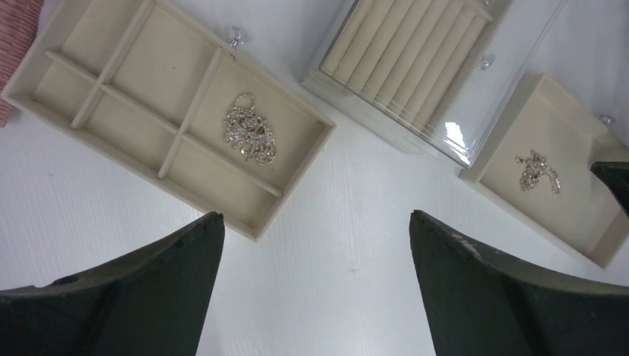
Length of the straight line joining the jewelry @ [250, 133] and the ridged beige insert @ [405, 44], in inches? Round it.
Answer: 7
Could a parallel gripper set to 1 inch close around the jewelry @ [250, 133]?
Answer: No.
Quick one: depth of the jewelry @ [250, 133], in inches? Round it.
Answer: 12
